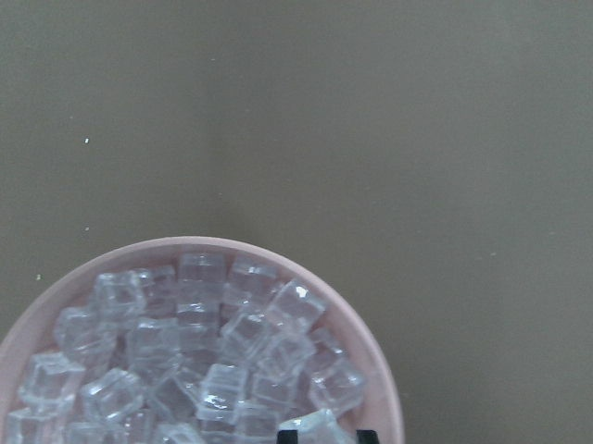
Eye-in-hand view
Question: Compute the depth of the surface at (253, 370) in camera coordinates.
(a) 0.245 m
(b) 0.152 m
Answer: (a) 0.245 m

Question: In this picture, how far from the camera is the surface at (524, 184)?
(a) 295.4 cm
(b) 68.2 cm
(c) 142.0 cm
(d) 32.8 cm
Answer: (d) 32.8 cm

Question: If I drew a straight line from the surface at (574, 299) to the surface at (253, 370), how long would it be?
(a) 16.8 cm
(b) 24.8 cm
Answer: (b) 24.8 cm

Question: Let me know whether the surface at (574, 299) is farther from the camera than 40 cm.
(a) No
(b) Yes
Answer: (a) No

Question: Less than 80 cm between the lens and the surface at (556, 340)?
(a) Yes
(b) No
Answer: (a) Yes

